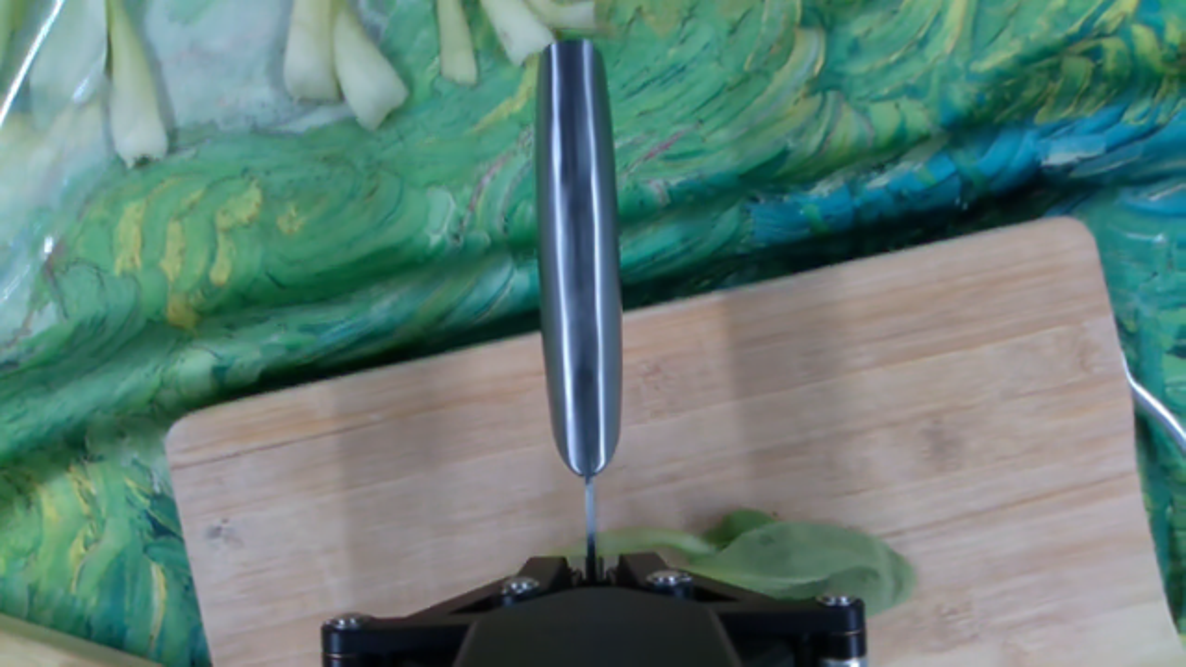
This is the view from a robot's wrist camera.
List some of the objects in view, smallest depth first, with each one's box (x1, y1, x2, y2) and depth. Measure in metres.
- green leafy vegetable: [599, 510, 915, 615], 0.287 m
- wooden cutting board: [167, 220, 1184, 667], 0.292 m
- bok choy stalk: [28, 0, 109, 128], 0.313 m
- bok choy stalk: [107, 0, 169, 167], 0.314 m
- bok choy stalk: [334, 0, 410, 132], 0.316 m
- bok choy stalk: [284, 0, 341, 102], 0.316 m
- clear plastic bag: [0, 0, 348, 343], 0.318 m
- bok choy stalk: [435, 0, 478, 85], 0.318 m

